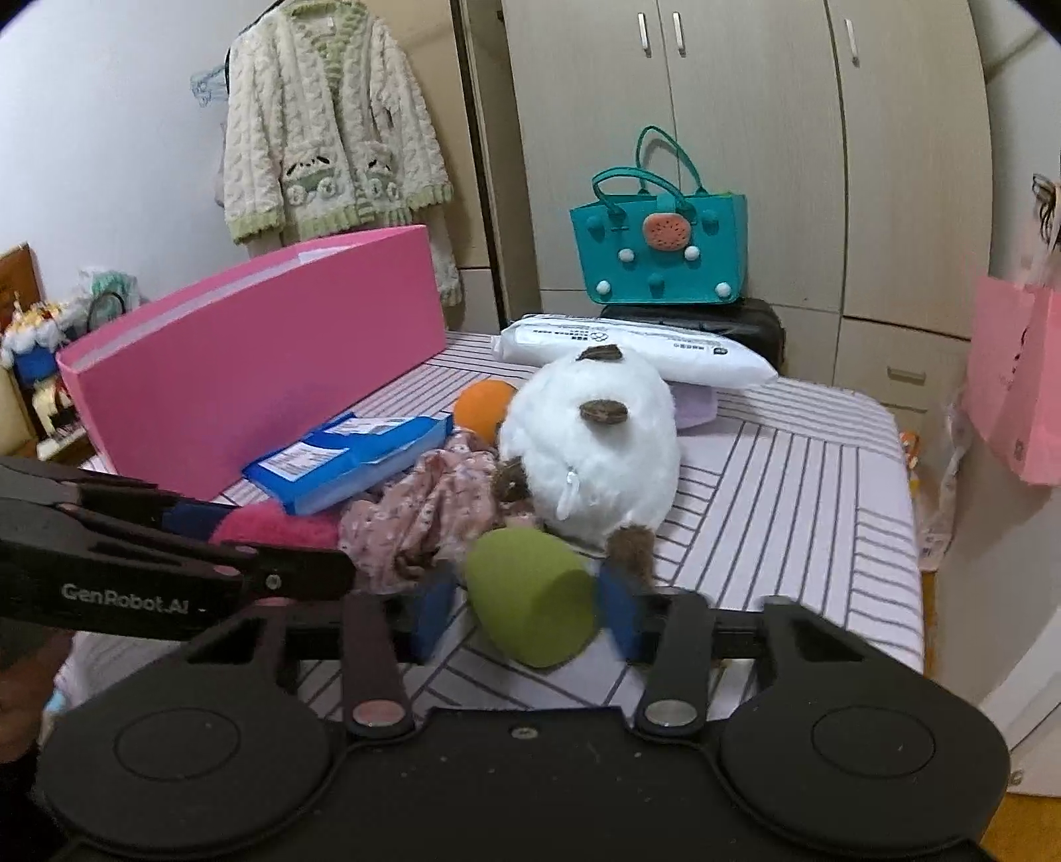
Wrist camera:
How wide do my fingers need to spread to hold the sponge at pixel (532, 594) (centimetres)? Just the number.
3.7
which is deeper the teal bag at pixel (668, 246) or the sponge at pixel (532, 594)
teal bag
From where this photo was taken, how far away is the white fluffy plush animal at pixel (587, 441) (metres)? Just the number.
0.171
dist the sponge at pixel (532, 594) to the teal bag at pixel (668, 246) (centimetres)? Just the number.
78.9
